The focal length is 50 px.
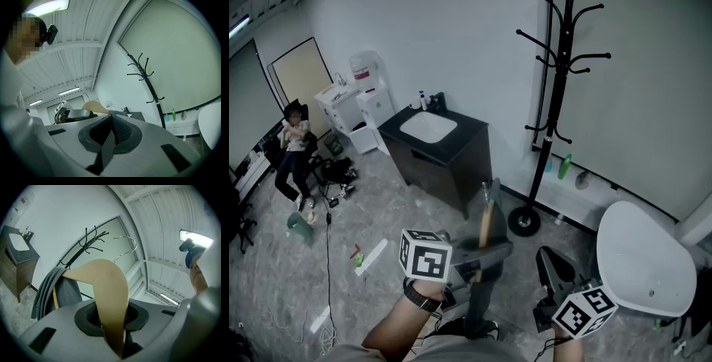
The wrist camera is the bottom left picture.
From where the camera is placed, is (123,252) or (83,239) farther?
(123,252)

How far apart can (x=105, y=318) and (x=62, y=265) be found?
43.40 inches

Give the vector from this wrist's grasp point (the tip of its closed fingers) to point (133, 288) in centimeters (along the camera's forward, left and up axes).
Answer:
(204.3, -98.7, -61.5)

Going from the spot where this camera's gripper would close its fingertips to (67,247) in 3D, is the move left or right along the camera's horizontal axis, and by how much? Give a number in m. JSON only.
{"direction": "left", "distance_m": 0.660}

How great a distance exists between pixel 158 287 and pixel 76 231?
11.602 feet

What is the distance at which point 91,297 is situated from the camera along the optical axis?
133.1 centimetres

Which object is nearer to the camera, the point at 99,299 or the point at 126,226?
the point at 99,299

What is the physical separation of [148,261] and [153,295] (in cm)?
279.4

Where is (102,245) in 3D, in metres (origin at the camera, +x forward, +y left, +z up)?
(1.016, 0.172, 0.576)

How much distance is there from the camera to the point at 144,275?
2.167m

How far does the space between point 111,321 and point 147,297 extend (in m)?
4.216

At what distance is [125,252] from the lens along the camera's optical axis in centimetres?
138.1

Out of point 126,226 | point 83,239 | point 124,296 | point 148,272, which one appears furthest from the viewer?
point 148,272

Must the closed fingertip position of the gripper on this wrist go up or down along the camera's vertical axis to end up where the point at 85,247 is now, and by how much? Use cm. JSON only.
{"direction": "up", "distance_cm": 37.0}

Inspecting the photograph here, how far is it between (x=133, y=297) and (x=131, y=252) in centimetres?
222.1

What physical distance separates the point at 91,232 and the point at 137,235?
1175 millimetres

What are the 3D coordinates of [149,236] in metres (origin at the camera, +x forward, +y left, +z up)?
(1.027, -1.032, 0.980)

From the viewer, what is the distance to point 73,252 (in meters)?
0.791

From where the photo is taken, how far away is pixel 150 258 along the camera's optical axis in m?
1.499

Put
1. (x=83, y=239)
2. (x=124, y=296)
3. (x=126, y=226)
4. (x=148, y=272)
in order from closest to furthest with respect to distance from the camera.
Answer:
1. (x=124, y=296)
2. (x=83, y=239)
3. (x=126, y=226)
4. (x=148, y=272)

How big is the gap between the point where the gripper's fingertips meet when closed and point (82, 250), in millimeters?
674

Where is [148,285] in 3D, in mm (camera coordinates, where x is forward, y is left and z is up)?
(2566, -2205, -691)

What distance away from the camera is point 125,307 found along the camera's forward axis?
7.0 centimetres

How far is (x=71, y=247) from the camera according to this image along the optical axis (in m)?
0.740

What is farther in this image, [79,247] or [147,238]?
[147,238]

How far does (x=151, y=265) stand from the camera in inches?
67.78

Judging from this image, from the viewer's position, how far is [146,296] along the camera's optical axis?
304.2cm
